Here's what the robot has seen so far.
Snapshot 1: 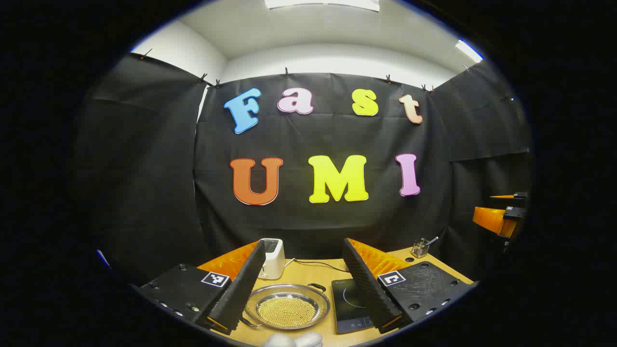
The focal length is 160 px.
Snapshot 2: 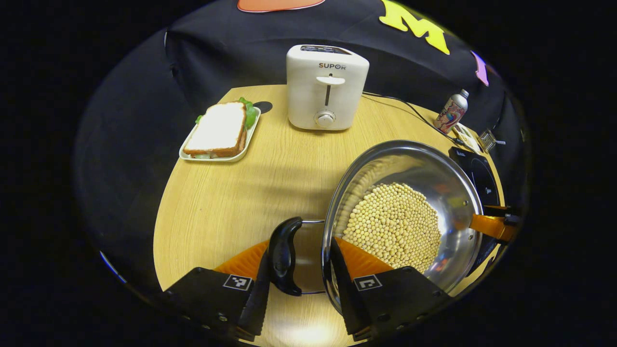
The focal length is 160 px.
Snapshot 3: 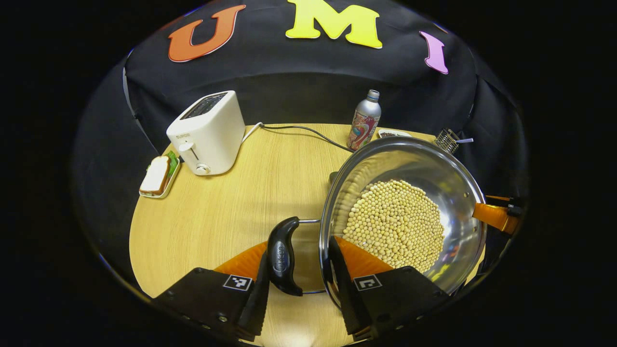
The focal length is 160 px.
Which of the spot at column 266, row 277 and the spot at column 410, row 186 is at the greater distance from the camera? spot at column 410, row 186
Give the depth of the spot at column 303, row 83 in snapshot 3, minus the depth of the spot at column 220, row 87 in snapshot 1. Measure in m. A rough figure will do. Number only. -0.39
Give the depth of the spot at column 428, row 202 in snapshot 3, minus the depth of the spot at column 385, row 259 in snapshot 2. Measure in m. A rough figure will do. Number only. 0.04
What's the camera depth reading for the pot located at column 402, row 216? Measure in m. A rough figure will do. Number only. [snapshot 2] 0.18
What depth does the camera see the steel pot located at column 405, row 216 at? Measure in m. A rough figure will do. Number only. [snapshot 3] 0.17
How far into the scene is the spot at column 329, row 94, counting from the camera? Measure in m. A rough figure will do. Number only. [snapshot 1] 0.81
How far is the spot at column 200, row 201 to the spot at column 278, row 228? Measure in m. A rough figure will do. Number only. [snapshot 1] 0.52
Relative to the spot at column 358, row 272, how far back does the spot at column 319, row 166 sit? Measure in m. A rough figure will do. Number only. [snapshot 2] 0.14
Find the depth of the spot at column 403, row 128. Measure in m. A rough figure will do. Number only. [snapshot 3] 0.54
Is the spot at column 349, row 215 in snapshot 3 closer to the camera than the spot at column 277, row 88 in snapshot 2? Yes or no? yes
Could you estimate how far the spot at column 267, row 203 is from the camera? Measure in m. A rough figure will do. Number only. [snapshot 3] 0.27
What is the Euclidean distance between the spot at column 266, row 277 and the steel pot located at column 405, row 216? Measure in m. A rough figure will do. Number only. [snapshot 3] 0.18
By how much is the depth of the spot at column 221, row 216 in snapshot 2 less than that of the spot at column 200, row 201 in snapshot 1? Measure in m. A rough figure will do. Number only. 0.59
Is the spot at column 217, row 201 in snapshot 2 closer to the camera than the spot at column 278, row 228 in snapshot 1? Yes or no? yes
